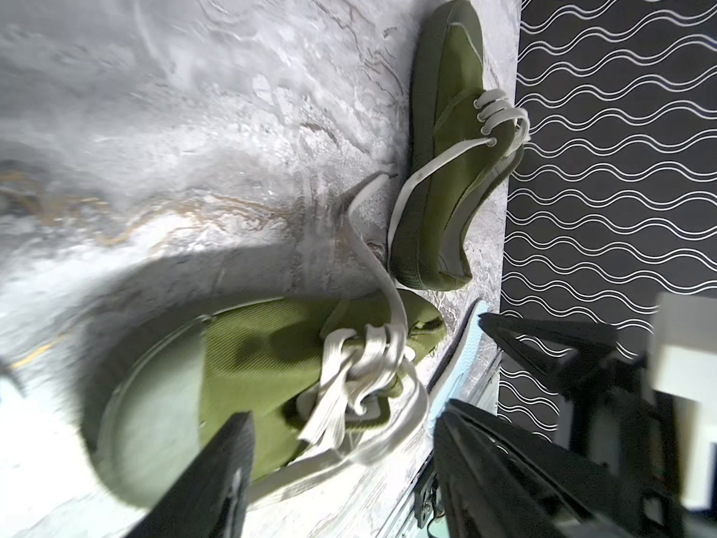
quick q: the spot at pixel (457, 24) under 53 cm from the cam? Answer yes or no.
=> yes
Compare the depth of the shoe at (253, 358) and the spot at pixel (636, 205); which is closer to the camera?
=> The shoe at (253, 358) is the nearer one.
which of the spot at pixel (342, 240) and the spot at pixel (38, 3) does the camera see from farther away
=> It would be the spot at pixel (342, 240).
Guess how far the spot at pixel (149, 156) is from the lens. Report lengths in centimeters.
=> I'd estimate 14.1 cm.
depth of the spot at pixel (181, 452)
Report lengths in centimeters.
=> Roughly 15.6 cm.
